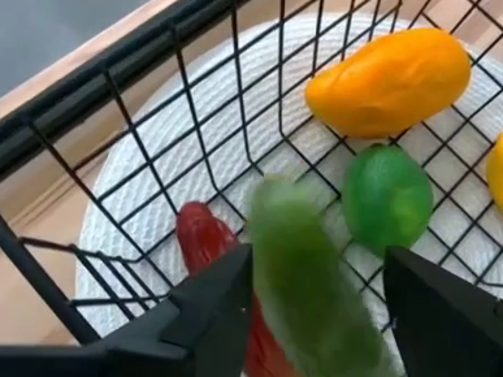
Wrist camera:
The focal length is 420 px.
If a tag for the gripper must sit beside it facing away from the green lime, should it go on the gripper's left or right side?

Left

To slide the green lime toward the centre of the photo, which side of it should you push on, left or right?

Right

